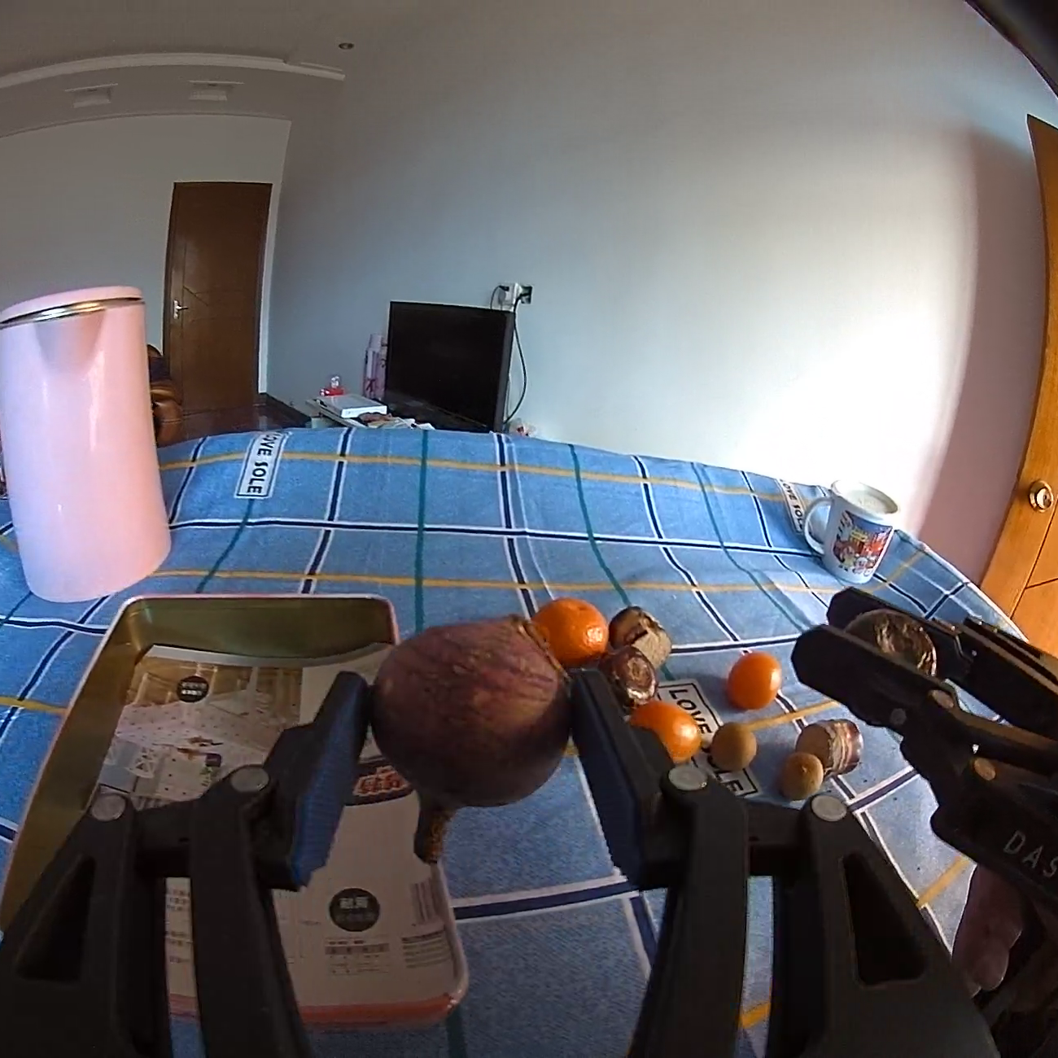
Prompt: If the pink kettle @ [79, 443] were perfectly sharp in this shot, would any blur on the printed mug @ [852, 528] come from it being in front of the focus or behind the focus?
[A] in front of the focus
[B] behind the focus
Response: B

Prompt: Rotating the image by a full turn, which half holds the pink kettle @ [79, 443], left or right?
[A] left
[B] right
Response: A

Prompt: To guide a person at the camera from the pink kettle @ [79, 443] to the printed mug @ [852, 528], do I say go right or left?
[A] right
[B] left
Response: A

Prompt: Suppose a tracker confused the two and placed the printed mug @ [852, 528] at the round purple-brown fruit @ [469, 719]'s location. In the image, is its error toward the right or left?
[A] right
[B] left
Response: B

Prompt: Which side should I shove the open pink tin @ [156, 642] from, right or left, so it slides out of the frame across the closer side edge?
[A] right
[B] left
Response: A

